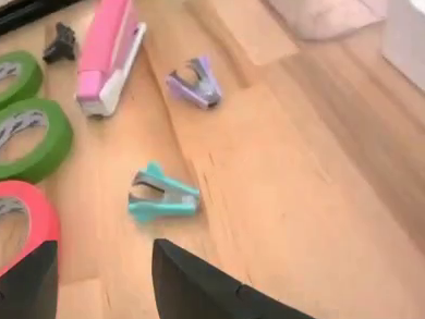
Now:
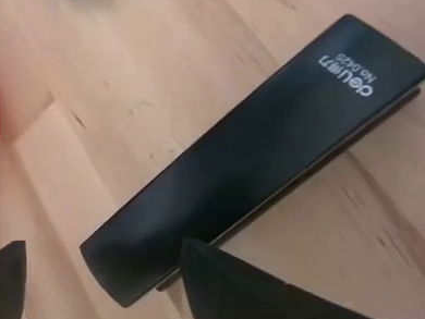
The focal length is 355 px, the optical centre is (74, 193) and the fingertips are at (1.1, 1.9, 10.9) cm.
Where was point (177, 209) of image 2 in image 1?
out of view
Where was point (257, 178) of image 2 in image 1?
out of view
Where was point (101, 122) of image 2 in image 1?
[123, 311]
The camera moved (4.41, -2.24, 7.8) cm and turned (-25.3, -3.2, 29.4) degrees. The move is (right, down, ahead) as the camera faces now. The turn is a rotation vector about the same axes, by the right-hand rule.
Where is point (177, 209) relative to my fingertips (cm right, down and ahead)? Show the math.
Same point in image 1: out of view, so can't triangulate
Depth ≈ 12.0 cm
Right of the camera = (x − centre x) × depth ÷ focal length = (177 − 74) × 12.0 ÷ 355 = 3.5 cm
Down from the camera = (y − centre y) × depth ÷ focal length = (209 − 193) × 12.0 ÷ 355 = 0.5 cm
From the fingertips = (right, down, depth) − fingertips = (3.5, 0.5, 12.0) − (1.1, 1.9, 10.9) = (2.4, -1.4, 1.1) cm
Is that point where the fingertips would close? maybe
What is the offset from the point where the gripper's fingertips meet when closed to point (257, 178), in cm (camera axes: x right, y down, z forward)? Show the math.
Same point in image 1: out of view, so can't triangulate
Depth ≈ 11.0 cm
Right of the camera = (x − centre x) × depth ÷ focal length = (257 − 74) × 11.0 ÷ 355 = 5.7 cm
Down from the camera = (y − centre y) × depth ÷ focal length = (178 − 193) × 11.0 ÷ 355 = -0.5 cm
From the fingertips = (right, down, depth) − fingertips = (5.7, -0.5, 11.0) − (1.1, 1.9, 10.9) = (4.6, -2.4, 0.1) cm
Is that point where the fingertips would close? no
